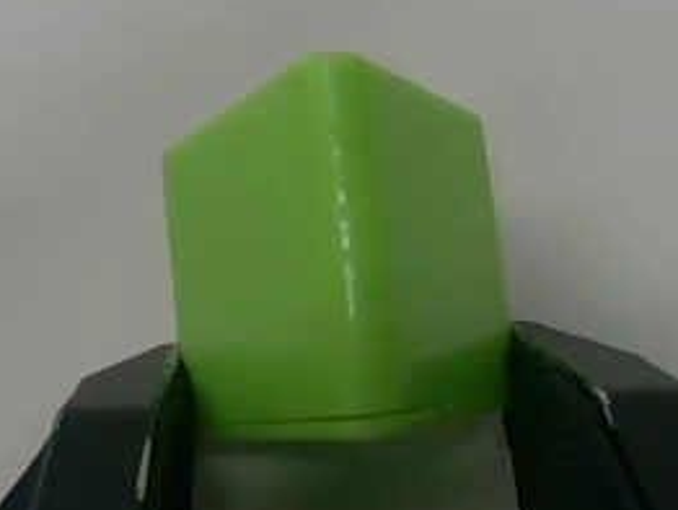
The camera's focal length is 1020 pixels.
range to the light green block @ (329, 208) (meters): 0.08
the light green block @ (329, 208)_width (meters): 0.03
